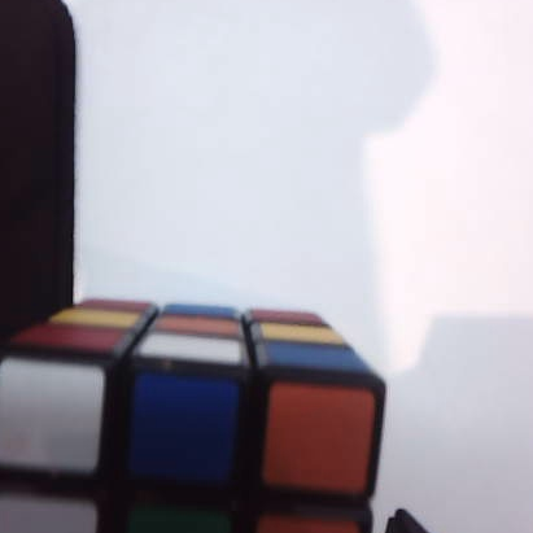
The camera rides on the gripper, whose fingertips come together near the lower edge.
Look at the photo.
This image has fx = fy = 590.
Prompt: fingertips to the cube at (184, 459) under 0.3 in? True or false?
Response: False

